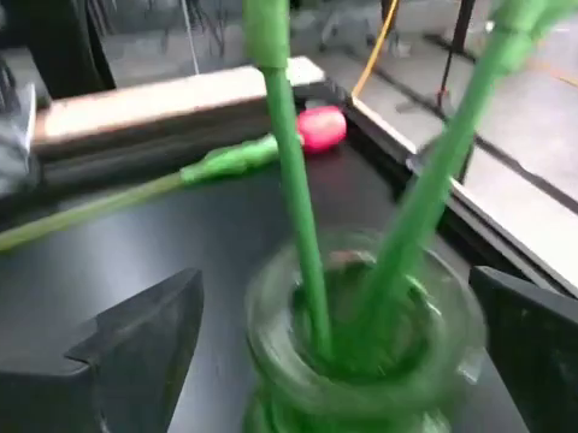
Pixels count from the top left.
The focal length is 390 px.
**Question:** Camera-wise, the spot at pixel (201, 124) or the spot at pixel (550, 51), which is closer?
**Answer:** The spot at pixel (201, 124)

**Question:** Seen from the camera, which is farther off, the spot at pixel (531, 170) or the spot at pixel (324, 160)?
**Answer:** The spot at pixel (531, 170)

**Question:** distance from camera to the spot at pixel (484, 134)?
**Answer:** 202.5 cm

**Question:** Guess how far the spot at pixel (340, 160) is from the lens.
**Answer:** 35.0 cm

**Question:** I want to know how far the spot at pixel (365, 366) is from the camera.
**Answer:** 8.9 cm

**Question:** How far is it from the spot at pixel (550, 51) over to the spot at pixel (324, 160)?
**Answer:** 340.7 cm

